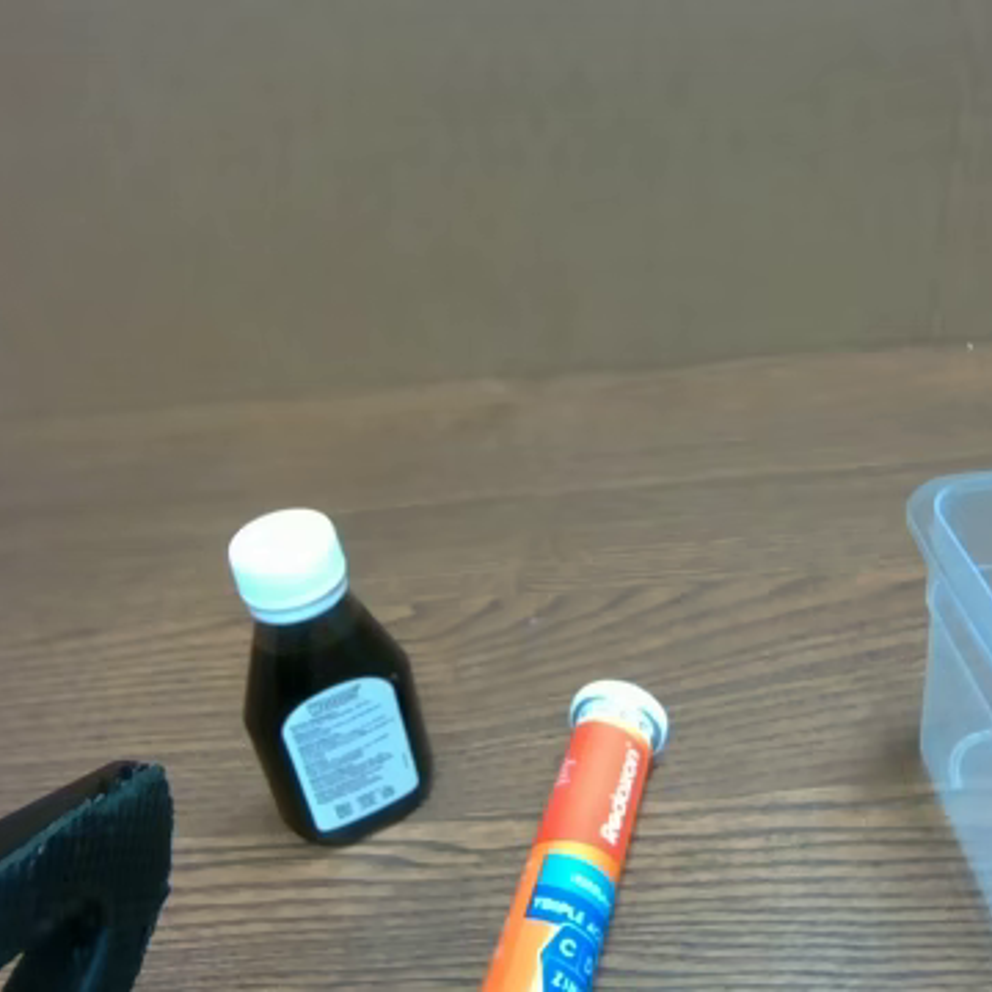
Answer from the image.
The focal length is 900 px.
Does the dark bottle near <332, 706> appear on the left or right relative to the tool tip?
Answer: Left.
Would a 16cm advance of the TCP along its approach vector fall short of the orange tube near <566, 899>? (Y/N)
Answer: N.
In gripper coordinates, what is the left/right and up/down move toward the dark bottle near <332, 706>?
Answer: 7.8cm left, then 10.1cm down.
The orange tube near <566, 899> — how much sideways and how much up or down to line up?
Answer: 0.7cm left, then 13.0cm down.
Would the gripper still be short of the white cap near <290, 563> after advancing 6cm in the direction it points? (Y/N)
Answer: Y.
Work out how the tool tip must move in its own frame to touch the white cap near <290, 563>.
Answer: 8.5cm left, then 5.5cm down, then 14.7cm forward.
